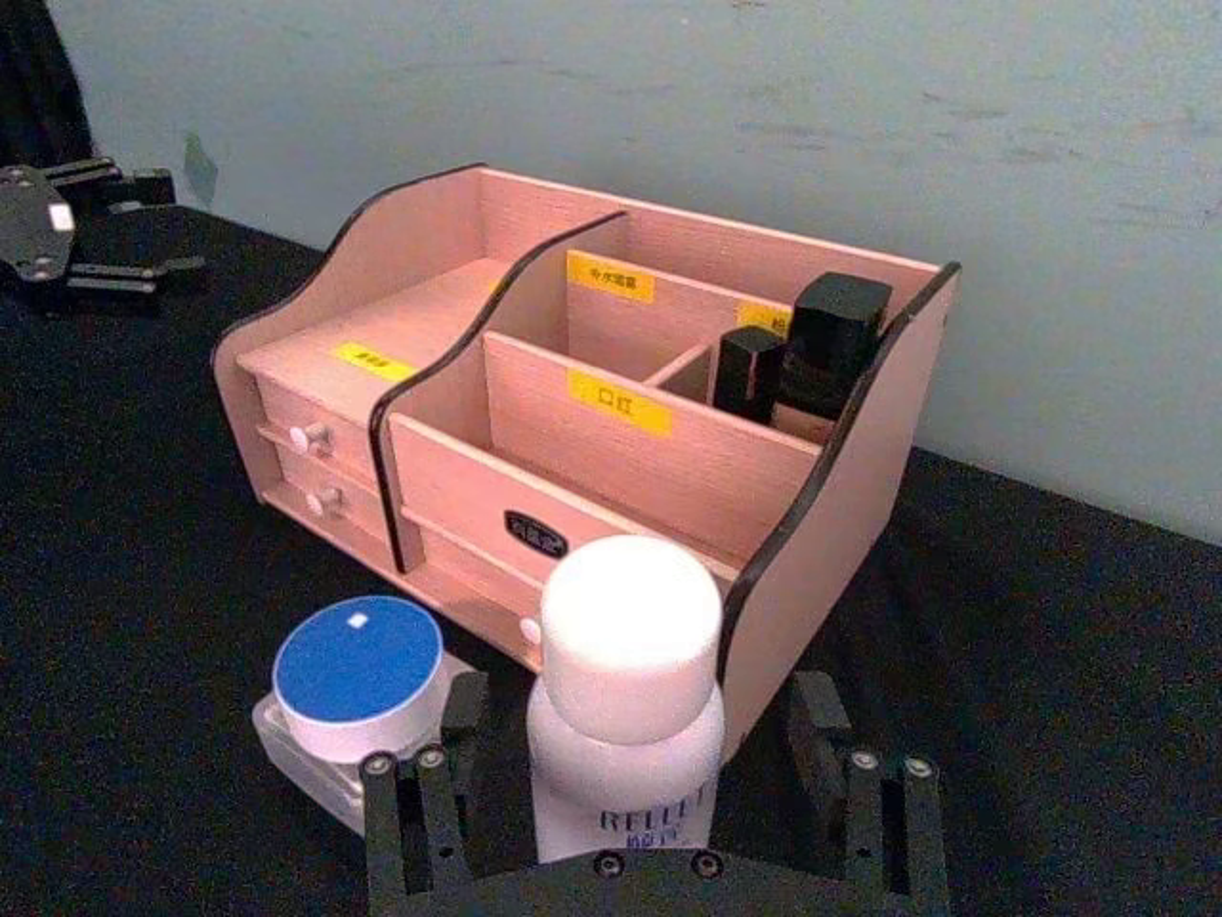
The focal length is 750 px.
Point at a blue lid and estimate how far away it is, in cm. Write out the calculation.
Location: (358, 658)
Edge pixels: (274, 687), (438, 632)
Size in pixels = sqrt((438 - 274)^2 + (687 - 632)^2) = 173 px
True size ≈ 5.3 cm
Distance = focal length * true size / size in pixels = 750 * 5.3 / 173 = 23.0 cm
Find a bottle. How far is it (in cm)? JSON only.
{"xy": [625, 717], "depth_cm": 14.0}
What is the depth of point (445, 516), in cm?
31.0
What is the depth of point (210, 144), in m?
0.753
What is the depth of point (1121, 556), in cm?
36.6
